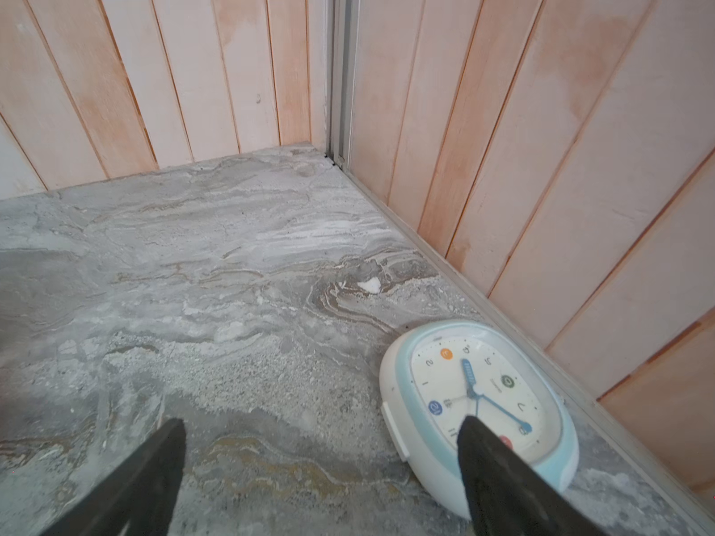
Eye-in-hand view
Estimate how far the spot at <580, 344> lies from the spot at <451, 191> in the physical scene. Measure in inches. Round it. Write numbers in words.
seven inches
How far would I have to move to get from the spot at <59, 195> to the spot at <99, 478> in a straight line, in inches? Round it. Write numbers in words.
fourteen inches
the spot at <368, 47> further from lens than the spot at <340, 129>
nope
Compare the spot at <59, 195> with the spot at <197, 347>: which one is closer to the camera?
the spot at <197, 347>
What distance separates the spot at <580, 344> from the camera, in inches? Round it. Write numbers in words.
eleven inches
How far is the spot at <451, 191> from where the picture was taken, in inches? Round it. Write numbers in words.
fourteen inches
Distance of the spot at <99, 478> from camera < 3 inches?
nope
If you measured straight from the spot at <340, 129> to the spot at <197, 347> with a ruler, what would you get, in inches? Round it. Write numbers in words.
fifteen inches
